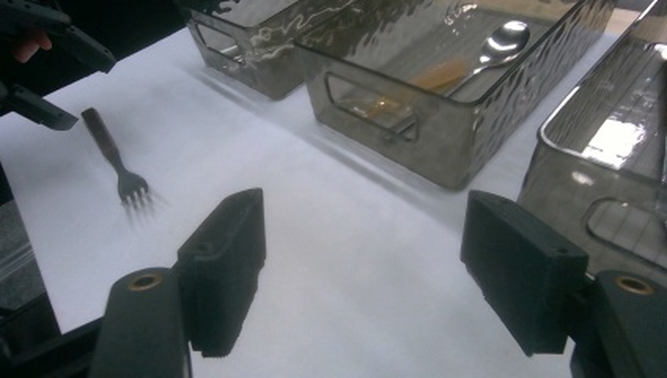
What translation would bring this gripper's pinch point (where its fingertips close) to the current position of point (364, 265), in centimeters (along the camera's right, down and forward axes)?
(1.1, 4.2, 10.4)

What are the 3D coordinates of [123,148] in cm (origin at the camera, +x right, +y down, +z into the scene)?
(-20.7, -4.0, 33.6)

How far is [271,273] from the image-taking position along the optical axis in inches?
8.78

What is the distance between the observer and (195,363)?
0.194 meters

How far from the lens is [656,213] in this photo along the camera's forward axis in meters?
0.137

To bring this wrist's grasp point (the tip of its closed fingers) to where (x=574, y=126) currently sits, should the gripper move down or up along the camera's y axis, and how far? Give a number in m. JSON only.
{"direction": "up", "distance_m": 0.046}

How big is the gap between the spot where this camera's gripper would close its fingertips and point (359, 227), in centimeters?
12.4

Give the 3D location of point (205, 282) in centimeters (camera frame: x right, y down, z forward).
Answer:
(-2.5, 1.8, 6.6)

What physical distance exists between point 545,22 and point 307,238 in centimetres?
33.8

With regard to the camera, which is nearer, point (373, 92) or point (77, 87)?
point (373, 92)

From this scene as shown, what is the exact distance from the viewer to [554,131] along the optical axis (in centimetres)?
17.8

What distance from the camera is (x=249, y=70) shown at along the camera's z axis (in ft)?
1.117

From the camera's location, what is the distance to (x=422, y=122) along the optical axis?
211 millimetres

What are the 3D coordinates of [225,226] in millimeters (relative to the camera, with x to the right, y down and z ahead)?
(-25, 9, 79)

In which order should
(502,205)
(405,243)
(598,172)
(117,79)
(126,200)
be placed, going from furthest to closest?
(117,79)
(126,200)
(405,243)
(598,172)
(502,205)

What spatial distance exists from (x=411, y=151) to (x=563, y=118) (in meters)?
0.091

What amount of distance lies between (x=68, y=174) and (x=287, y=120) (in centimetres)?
21.6

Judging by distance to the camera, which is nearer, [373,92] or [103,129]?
[373,92]

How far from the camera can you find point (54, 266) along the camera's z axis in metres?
0.256

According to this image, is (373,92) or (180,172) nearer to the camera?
(373,92)

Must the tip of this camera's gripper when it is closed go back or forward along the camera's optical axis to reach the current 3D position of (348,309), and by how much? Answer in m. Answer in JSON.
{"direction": "forward", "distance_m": 0.087}

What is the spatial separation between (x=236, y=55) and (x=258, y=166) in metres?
0.131

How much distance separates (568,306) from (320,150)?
235 mm

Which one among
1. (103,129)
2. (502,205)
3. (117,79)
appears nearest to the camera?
(502,205)

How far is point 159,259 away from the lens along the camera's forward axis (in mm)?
245

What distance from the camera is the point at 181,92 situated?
38.7 cm

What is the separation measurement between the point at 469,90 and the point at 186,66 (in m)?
0.332
